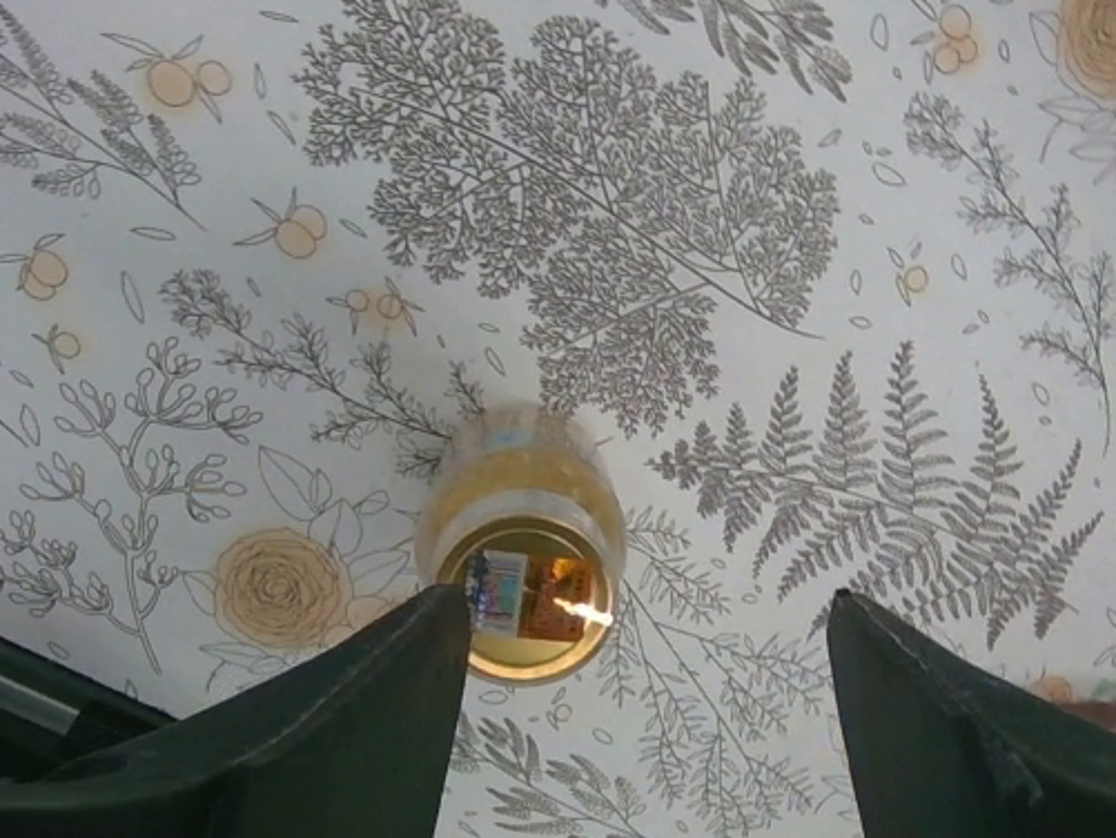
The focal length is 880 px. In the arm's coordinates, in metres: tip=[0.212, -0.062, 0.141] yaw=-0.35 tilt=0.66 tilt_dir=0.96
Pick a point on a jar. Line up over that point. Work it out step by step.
Jar: at (522, 520)
Where the gripper would land: (616, 551)
Gap right in the image ≈ -0.020 m
Gap up in the image ≈ 0.008 m
Image right, in the arm's axes = (cos(yaw), sin(yaw)) = (cos(-0.35), sin(-0.35)) = (0.939, -0.343)
Image up, in the arm's axes = (-sin(yaw), cos(yaw)) = (0.343, 0.939)
Move = gap right * image right + gap up * image up = -0.020 * (0.939, -0.343) + 0.008 * (0.343, 0.939) = (-0.016, 0.014) m
New position = tip + move = (0.212, -0.062) + (-0.016, 0.014) = (0.196, -0.048) m
Length of the move = sqrt((-0.016)^2 + 0.014^2) = 0.021 m
Lined up to begin with (within 0.02 m)? 0.021 >= 0.02, so no
